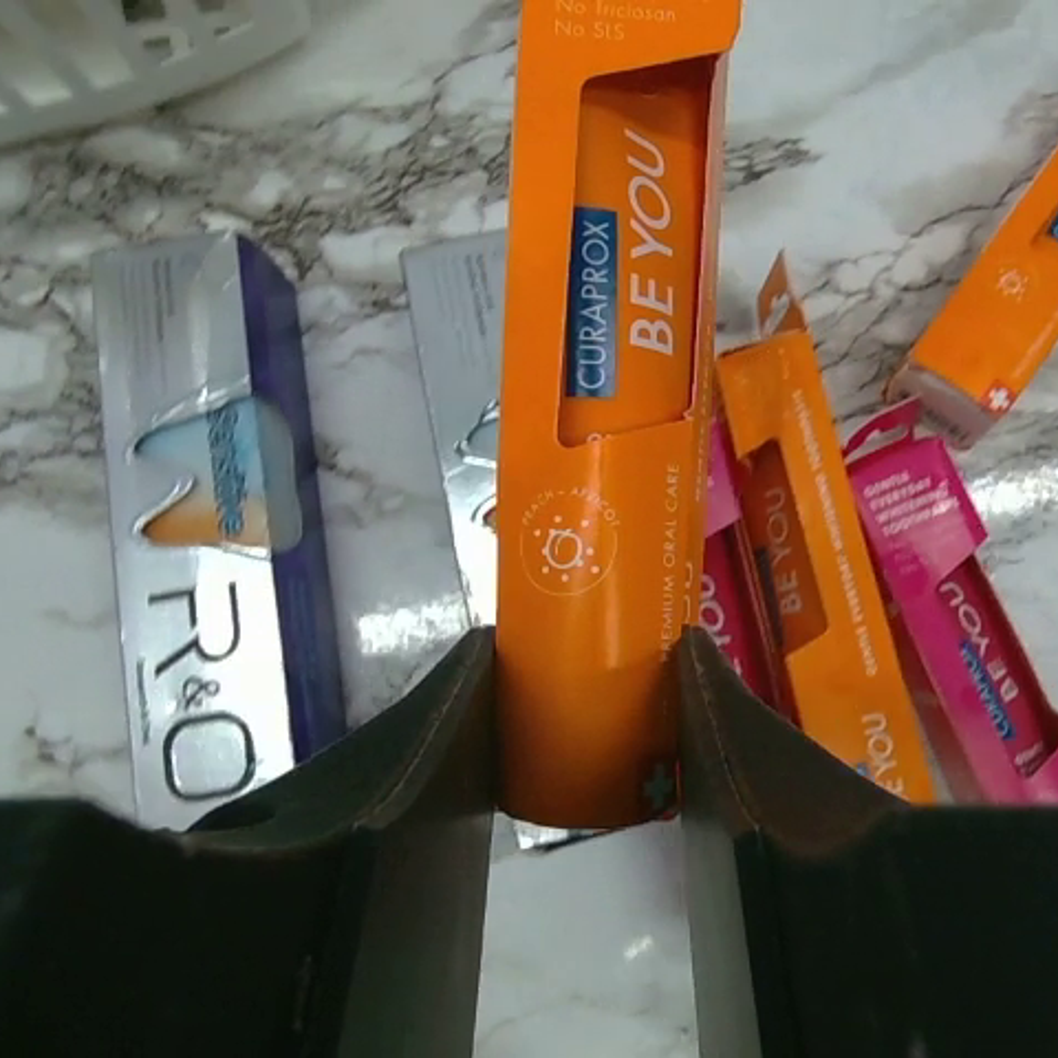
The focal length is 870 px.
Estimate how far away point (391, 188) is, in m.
0.315
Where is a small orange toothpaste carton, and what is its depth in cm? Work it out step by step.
Position in the image: (607, 419)
Edges: (501, 404), (708, 419)
Apparent size = √((708 - 501)² + (419 - 404)²) = 208 px
Actual size ≈ 3.4 cm
Distance from the camera = focal length · actual size / apparent size = 870 · 3.4 / 208 = 14.2 cm
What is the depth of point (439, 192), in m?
0.315
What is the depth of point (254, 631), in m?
0.247
